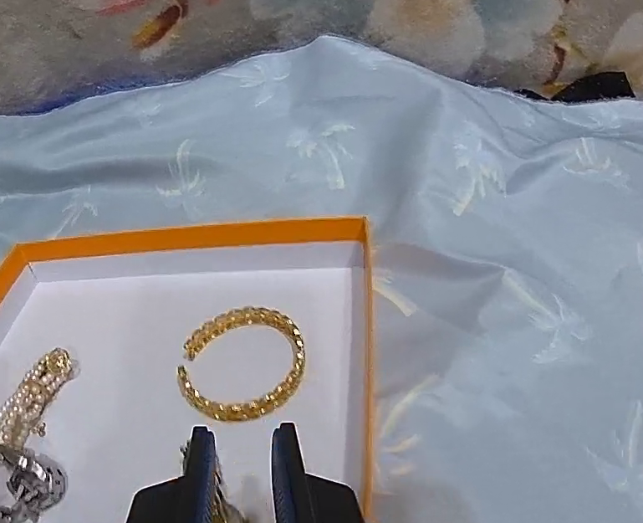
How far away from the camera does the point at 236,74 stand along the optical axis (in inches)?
13.27

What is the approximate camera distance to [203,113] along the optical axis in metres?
0.325

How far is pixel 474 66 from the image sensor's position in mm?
360

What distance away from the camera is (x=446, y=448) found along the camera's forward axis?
183 millimetres

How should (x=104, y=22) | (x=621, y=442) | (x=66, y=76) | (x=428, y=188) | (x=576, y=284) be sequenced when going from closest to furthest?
(x=621, y=442) < (x=576, y=284) < (x=428, y=188) < (x=104, y=22) < (x=66, y=76)

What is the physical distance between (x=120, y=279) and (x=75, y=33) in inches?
8.33

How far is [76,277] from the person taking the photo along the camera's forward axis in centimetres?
28.1

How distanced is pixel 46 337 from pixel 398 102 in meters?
0.242

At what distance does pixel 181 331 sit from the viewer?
246 millimetres

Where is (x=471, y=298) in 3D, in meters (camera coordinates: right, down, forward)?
(0.069, 0.016, 0.231)

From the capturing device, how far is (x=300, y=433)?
0.644ft

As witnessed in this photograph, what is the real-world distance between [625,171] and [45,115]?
0.413 m

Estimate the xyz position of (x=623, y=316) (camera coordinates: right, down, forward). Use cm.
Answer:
(14.8, 2.2, 22.0)

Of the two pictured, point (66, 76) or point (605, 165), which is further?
point (66, 76)

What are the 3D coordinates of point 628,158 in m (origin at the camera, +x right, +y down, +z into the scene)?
(0.194, -0.068, 0.279)

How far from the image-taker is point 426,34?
13.36 inches

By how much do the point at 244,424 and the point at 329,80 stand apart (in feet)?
0.725

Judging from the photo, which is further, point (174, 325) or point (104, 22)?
point (104, 22)

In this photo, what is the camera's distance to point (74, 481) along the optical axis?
182 mm

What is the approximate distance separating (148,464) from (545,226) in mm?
224

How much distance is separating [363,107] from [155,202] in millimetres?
141

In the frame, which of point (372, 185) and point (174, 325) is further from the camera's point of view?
point (372, 185)

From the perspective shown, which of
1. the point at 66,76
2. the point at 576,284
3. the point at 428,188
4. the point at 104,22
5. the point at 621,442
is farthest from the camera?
the point at 66,76
